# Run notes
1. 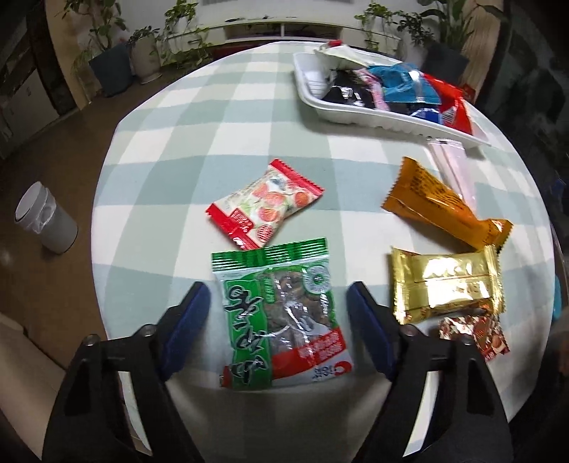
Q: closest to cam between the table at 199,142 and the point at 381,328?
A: The point at 381,328.
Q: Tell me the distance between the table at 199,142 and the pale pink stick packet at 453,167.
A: 0.257 m.
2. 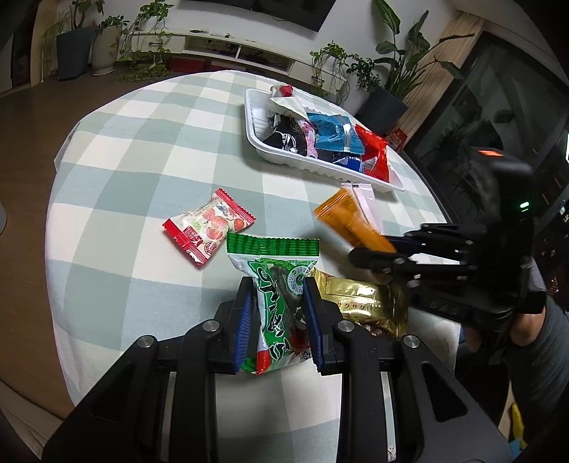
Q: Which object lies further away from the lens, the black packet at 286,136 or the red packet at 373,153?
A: The red packet.
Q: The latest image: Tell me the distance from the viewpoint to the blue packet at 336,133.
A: 0.300 m.
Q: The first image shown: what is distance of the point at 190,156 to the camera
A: 0.184 m.
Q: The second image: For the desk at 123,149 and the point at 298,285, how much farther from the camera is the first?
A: 0.077 m.
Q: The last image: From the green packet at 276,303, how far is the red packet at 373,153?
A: 0.326 m.
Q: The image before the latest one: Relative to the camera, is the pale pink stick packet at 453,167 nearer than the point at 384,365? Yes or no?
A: No.
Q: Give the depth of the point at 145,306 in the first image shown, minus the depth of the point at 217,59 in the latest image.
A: -1.370 m.
